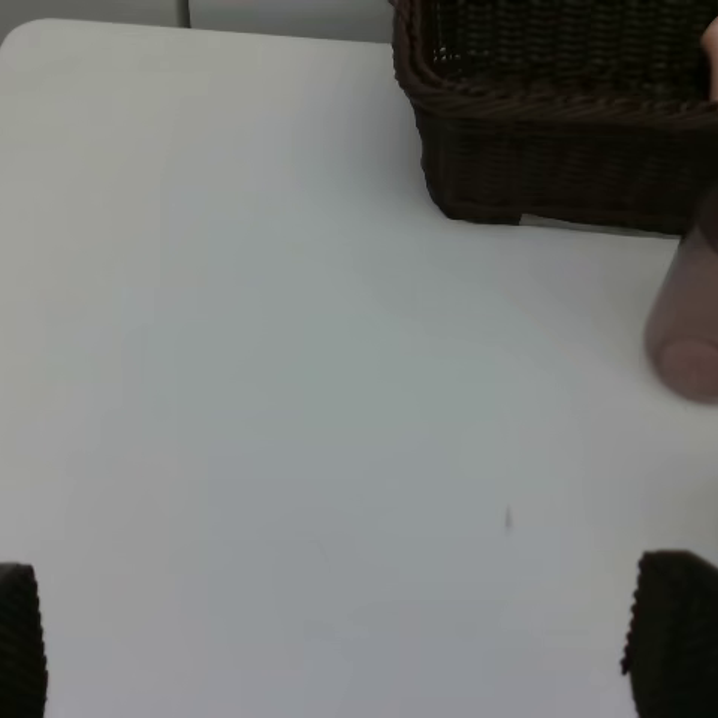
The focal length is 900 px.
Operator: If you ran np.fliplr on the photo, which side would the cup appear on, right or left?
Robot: Left
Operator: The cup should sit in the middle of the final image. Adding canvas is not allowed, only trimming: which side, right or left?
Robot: Left
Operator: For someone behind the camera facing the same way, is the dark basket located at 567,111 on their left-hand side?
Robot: No
